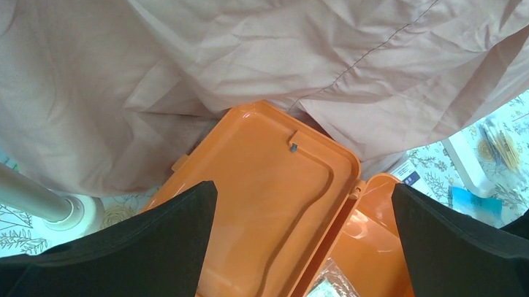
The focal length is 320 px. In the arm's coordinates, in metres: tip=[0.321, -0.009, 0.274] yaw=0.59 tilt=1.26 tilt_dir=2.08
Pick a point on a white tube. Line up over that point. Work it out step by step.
White tube: at (25, 196)
Where the gripper would land: (262, 232)
Offset right in the image ≈ -0.190 m
Offset up in the image ≈ 0.018 m
Image right, in the arm's axes = (cos(yaw), sin(yaw)) = (cos(0.59), sin(0.59)) = (0.831, 0.556)
Image up, in the arm's axes = (-sin(yaw), cos(yaw)) = (-0.556, 0.831)
Move = offset right × image right + offset up × image up = -0.190 × (0.831, 0.556) + 0.018 × (-0.556, 0.831) = (-0.168, -0.091) m
Target = tip + move = (0.321, -0.009) + (-0.168, -0.091) = (0.153, -0.100) m
Distance to move = √((-0.168)² + (-0.091)²) = 0.191 m
Lined up before the move (within 0.02 m)? 0.191 ≥ 0.02, so no
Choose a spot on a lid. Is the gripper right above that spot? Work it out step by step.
Lid: at (283, 173)
Where the gripper would land: (262, 232)
Offset right in the image ≈ 0.020 m
Offset up in the image ≈ 0.062 m
Image right, in the arm's axes = (cos(yaw), sin(yaw)) = (cos(0.59), sin(0.59)) = (0.831, 0.556)
Image up, in the arm's axes = (-sin(yaw), cos(yaw)) = (-0.556, 0.831)
Move = offset right × image right + offset up × image up = 0.020 × (0.831, 0.556) + 0.062 × (-0.556, 0.831) = (-0.018, 0.063) m
Target = tip + move = (0.321, -0.009) + (-0.018, 0.063) = (0.303, 0.054) m
Distance to move = √((-0.018)² + 0.063²) = 0.066 m
Lined up (within 0.02 m)? 0.066 ≥ 0.02, so no
